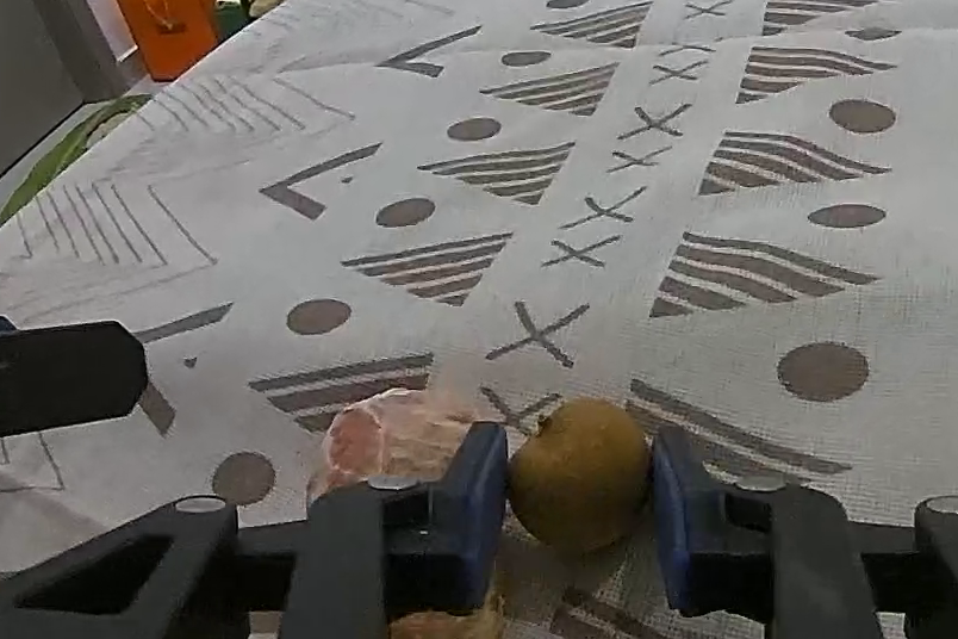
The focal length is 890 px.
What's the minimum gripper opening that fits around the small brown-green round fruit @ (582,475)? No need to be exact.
0.02 m.
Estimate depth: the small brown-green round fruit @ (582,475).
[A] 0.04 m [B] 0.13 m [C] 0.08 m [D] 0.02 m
B
